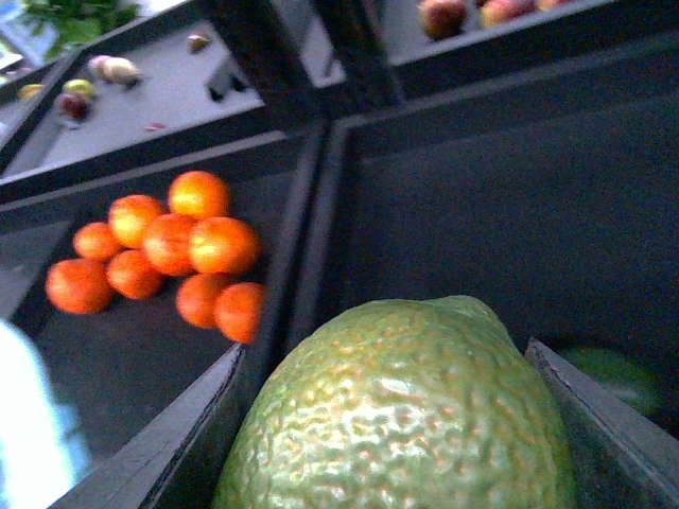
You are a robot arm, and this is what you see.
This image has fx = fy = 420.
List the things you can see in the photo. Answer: There is a large green round item, a pile of orange fruits, dark display bins, another dark green item, a blurry white object and some blurry produce in the background.
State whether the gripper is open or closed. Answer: The gripper is partly open, with its jaws spread around a large object.
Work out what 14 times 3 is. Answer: 14 times 3 is 42.
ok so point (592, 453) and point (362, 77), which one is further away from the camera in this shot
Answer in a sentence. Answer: Comparing point (362, 77) and point (592, 453), the more distant object is point (362, 77).
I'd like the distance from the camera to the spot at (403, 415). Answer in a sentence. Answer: From where the picture was taken, the spot at (403, 415) is about 2.6 inches away.
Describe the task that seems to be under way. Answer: The gripper seems to be picking up or placing a large round green item at a produce display.
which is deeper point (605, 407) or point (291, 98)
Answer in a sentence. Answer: From the camera's viewpoint, the farther of point (605, 407) and point (291, 98) is point (291, 98).
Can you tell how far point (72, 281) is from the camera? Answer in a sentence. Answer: In camera coordinates, point (72, 281) has a depth of 26.7 inches.
